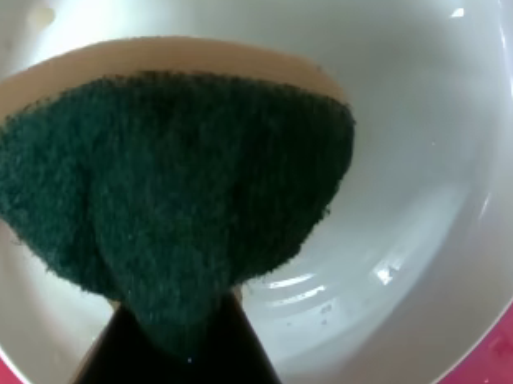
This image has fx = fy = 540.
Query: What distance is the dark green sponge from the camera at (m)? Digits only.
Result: 0.070
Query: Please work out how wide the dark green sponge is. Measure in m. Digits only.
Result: 0.038
